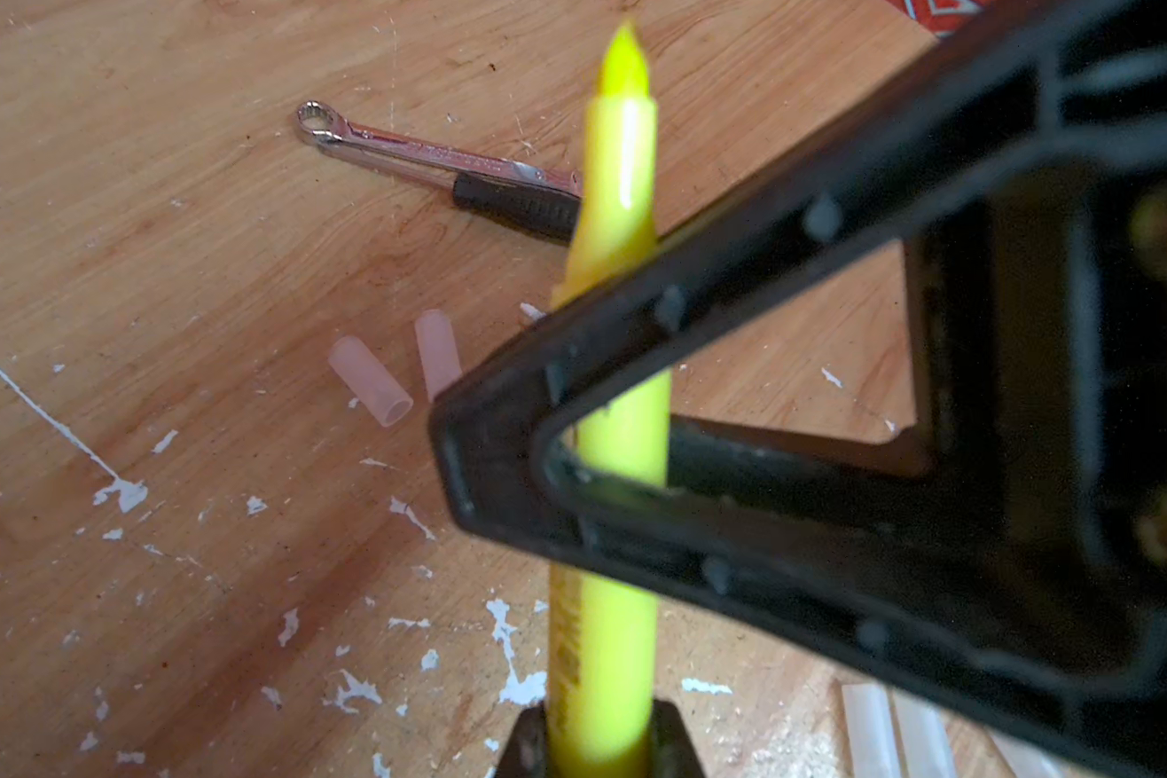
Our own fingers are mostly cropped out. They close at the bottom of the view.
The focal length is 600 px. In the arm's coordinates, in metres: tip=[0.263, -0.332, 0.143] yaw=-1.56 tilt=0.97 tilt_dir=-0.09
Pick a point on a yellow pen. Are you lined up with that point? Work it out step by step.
Yellow pen: at (599, 609)
Going straight down, the gripper lands at: (582, 741)
Gap right in the image ≈ -0.002 m
Gap up in the image ≈ 0.014 m
Image right, in the arm's axes = (cos(yaw), sin(yaw)) = (cos(-1.56), sin(-1.56)) = (0.011, -1.000)
Image up, in the arm's axes = (-sin(yaw), cos(yaw)) = (1.000, 0.011)
Move = gap right × image right + gap up × image up = -0.002 × (0.011, -1.000) + 0.014 × (1.000, 0.011) = (0.014, 0.002) m
Goal = tip + move = (0.263, -0.332) + (0.014, 0.002) = (0.277, -0.330) m
Length of the move = √(0.014² + 0.002²) = 0.014 m
Lined up (within 0.02 m)? 0.014 < 0.02, so yes
